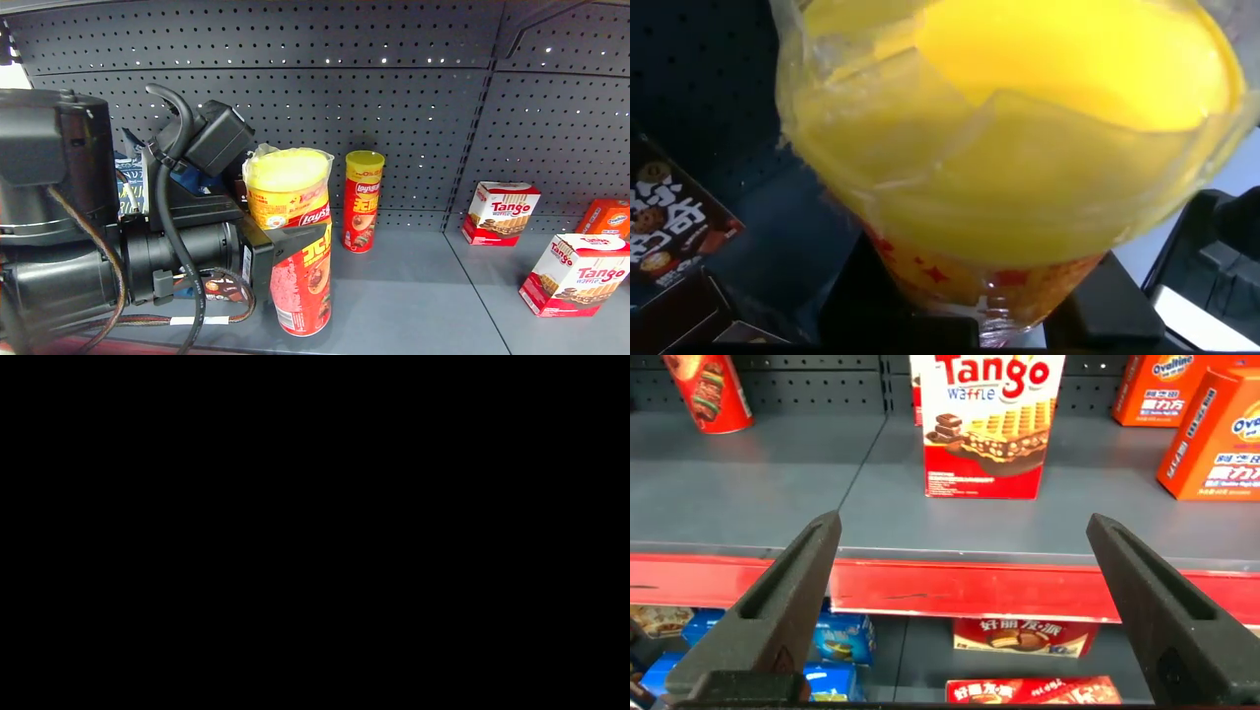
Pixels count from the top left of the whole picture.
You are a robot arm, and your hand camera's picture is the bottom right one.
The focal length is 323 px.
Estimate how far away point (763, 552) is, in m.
0.237
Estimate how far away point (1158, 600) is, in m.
0.082
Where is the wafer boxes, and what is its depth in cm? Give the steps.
Position in the image: (986, 423)
Endpoints: (922, 427), (1050, 427)
Size in pixels = 1050 − 922 = 128 px
True size ≈ 9.5 cm
Distance = focal length × true size / size in pixels = 323 × 9.5 / 128 = 24.0 cm
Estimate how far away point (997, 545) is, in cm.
23.6
